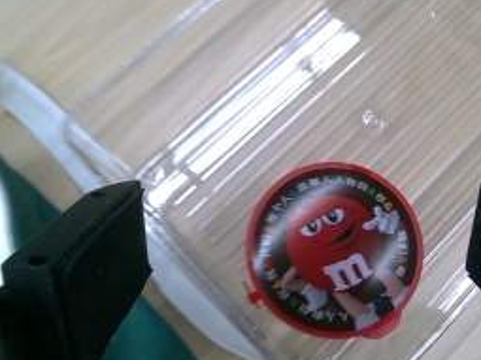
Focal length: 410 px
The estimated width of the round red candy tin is 61 millimeters.
